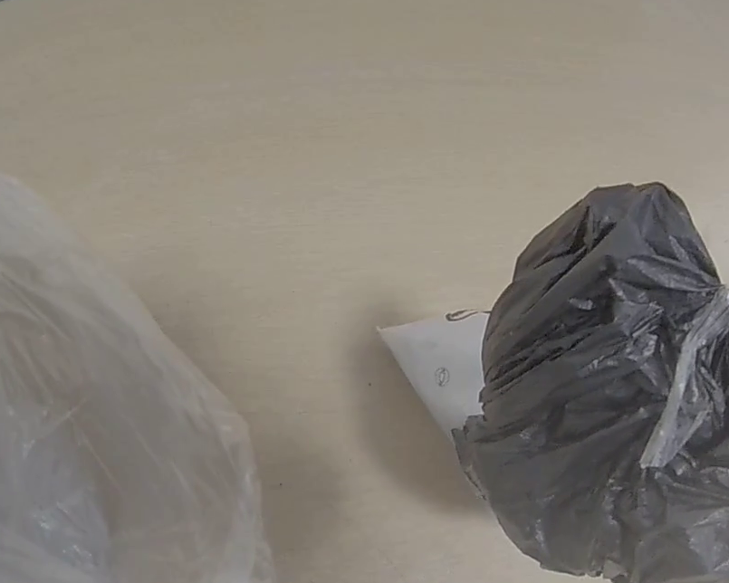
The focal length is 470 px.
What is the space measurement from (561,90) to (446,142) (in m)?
0.13

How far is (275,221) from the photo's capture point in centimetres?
28.4

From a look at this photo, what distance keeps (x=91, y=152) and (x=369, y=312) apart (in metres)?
0.23

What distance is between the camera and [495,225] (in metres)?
0.30

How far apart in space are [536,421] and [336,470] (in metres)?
0.13

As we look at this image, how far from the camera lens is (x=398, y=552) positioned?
0.20 m

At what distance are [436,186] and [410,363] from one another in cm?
13.4

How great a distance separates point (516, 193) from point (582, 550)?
0.25 meters

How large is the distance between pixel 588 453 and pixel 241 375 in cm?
17.8

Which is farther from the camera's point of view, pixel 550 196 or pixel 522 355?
pixel 550 196

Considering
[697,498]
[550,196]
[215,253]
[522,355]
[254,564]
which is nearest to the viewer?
[697,498]

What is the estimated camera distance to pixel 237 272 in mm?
265

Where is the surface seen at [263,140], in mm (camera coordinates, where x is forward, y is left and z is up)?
(317, 66, 105)

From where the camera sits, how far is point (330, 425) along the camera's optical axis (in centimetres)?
22.8

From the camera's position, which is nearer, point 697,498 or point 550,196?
point 697,498

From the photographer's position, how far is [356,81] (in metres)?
0.35

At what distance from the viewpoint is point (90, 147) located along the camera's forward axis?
0.31m

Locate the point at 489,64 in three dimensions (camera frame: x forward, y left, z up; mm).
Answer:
(381, -106, 188)

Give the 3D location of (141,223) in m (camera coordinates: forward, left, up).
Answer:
(0.278, 0.138, 0.047)

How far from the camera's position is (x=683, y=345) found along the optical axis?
0.09 m

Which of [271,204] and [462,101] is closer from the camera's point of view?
[271,204]

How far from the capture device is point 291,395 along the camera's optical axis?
23.3 centimetres

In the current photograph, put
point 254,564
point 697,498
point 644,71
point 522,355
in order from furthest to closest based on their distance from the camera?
point 644,71 > point 254,564 > point 522,355 > point 697,498
